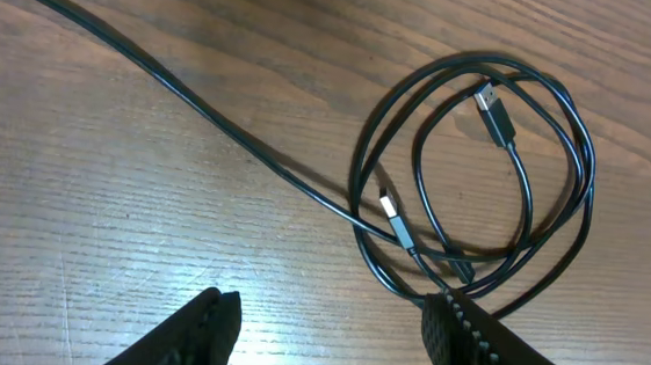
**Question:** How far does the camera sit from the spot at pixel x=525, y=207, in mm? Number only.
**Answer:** 252

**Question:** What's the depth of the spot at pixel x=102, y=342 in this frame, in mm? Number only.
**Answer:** 191

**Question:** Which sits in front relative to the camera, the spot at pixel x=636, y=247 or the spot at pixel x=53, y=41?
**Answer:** spot at pixel x=53, y=41

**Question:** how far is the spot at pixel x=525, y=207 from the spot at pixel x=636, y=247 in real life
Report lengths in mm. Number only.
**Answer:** 121

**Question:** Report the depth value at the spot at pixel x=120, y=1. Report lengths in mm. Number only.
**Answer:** 170

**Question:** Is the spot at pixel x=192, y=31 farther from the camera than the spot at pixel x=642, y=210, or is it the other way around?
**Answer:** spot at pixel x=642, y=210

